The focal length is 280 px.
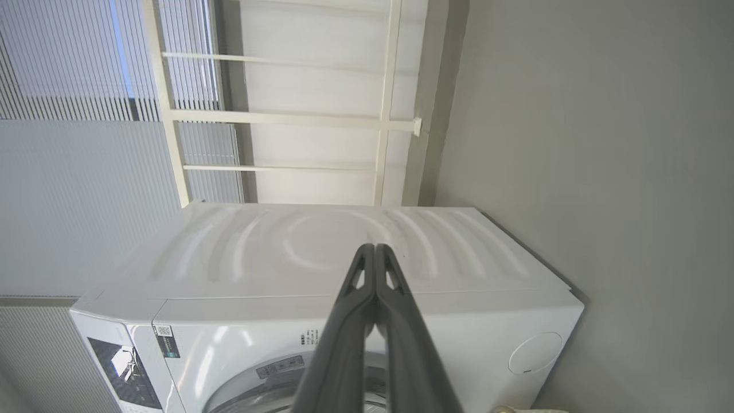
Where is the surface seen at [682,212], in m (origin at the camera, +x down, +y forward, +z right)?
(0.008, 0.347, 0.413)

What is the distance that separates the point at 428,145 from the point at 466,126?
15.8cm

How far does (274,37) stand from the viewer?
927 mm

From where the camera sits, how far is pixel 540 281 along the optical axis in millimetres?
478

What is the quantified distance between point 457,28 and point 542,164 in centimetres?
58.5

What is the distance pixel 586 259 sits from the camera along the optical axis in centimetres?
49.7

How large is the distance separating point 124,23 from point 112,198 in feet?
2.006

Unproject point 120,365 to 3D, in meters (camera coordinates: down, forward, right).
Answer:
(0.225, 0.391, -0.344)

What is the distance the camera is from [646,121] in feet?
1.275

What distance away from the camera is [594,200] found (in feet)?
1.569

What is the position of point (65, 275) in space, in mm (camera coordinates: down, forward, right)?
(287, 1135, -1237)

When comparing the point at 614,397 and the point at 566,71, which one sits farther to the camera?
the point at 566,71

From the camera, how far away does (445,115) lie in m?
1.024

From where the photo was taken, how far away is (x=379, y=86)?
1.040 meters

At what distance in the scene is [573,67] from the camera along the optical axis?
51.4 centimetres

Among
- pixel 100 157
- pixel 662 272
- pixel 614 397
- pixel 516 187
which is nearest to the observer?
pixel 662 272

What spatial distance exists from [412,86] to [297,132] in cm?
47.3

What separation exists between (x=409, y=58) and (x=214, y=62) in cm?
67.5

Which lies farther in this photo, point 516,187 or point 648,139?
point 516,187

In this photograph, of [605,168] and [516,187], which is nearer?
[605,168]

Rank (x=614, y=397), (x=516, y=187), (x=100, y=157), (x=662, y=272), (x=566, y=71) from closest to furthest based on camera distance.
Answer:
(x=662, y=272) < (x=614, y=397) < (x=566, y=71) < (x=516, y=187) < (x=100, y=157)

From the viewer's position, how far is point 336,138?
3.564 feet

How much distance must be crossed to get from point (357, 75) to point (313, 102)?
18.5 cm
